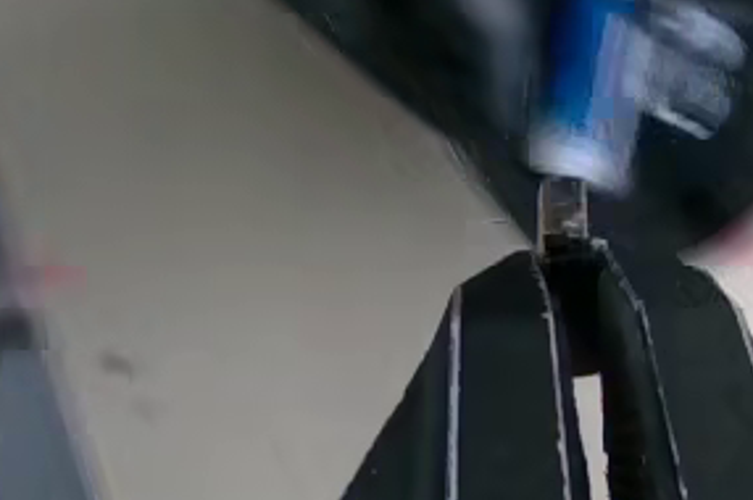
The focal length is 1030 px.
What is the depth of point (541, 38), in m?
0.164
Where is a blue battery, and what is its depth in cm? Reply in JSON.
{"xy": [585, 125], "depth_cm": 16.2}
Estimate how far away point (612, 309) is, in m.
0.081
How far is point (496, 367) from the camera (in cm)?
7.3
